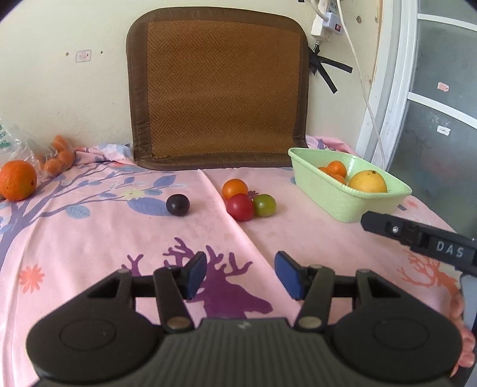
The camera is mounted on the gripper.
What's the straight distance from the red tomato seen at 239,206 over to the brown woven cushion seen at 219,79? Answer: About 29.1 centimeters.
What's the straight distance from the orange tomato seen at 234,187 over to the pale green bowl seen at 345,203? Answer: About 13.7 centimeters.
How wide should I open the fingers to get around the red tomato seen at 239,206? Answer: About 3.2 centimeters.
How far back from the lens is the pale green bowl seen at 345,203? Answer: About 25.0 centimeters.
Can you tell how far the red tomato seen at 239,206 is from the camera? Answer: About 23.3 centimeters.
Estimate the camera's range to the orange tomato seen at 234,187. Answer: About 26.8 centimeters.
